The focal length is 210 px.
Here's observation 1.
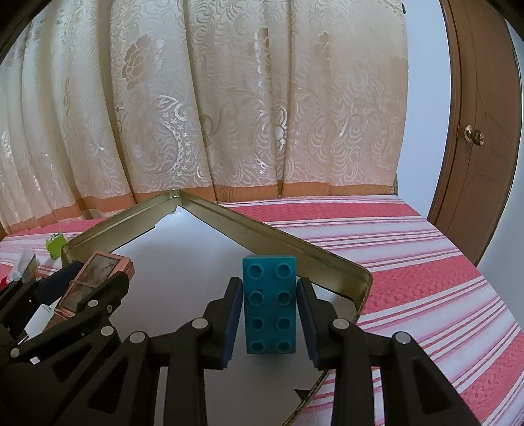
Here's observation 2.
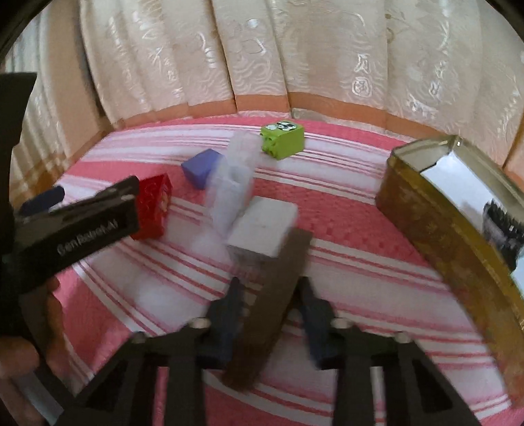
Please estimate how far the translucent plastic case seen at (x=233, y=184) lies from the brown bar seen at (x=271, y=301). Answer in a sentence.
As the crow flies, the translucent plastic case seen at (x=233, y=184) to the brown bar seen at (x=271, y=301) is 7.1 centimeters.

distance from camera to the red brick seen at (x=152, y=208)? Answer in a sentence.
The red brick seen at (x=152, y=208) lies at roughly 15.9 centimeters from the camera.

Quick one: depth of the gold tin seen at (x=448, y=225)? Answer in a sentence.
The camera sees the gold tin seen at (x=448, y=225) at a depth of 10.0 centimeters.

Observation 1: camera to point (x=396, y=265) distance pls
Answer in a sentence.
Seen from the camera, point (x=396, y=265) lies at a depth of 22.1 centimeters.

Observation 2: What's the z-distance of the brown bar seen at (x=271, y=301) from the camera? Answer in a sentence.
The distance from the camera to the brown bar seen at (x=271, y=301) is 10.4 centimeters.

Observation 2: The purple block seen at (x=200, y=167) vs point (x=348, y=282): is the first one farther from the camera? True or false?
True.

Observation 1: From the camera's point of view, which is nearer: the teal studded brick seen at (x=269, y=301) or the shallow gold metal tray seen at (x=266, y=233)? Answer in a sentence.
Measured from the camera, the closer of the teal studded brick seen at (x=269, y=301) and the shallow gold metal tray seen at (x=266, y=233) is the teal studded brick.

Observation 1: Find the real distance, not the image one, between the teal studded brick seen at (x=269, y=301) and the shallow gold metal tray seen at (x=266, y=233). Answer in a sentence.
The distance of the teal studded brick seen at (x=269, y=301) from the shallow gold metal tray seen at (x=266, y=233) is about 10.4 centimeters.

